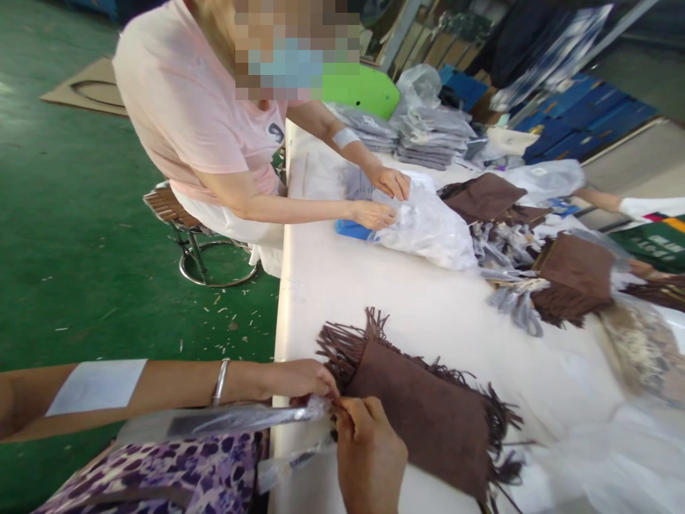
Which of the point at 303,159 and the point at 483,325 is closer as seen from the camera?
the point at 483,325

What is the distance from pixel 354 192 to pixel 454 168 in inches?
34.66

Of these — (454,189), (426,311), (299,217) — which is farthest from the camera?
(454,189)

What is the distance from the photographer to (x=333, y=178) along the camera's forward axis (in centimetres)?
74.5

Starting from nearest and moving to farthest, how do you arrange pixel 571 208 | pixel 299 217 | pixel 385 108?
pixel 299 217 → pixel 385 108 → pixel 571 208

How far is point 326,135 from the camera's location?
0.594 m

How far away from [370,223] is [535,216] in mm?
710

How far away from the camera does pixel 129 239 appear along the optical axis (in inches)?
45.49

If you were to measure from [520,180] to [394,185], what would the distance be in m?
1.021

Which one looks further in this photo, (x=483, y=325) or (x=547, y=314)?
(x=547, y=314)

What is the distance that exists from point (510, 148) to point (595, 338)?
135.1 cm

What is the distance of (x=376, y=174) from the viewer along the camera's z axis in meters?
0.525

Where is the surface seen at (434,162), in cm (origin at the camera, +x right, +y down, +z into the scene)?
(45.5, -62.3, 113.7)

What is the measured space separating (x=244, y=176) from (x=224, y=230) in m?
0.332

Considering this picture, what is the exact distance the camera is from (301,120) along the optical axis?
56.9cm

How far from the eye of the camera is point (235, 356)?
0.970 meters

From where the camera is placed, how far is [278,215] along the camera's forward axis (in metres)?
0.437

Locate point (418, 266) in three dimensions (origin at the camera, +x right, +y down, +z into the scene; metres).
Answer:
(0.212, 0.035, 0.637)

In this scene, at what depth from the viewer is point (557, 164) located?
112.8cm

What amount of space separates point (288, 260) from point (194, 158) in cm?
29.6

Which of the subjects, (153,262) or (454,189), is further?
(153,262)

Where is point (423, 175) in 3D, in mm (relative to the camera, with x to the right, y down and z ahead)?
(337, -450, 950)

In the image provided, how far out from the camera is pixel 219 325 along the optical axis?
1.032 m
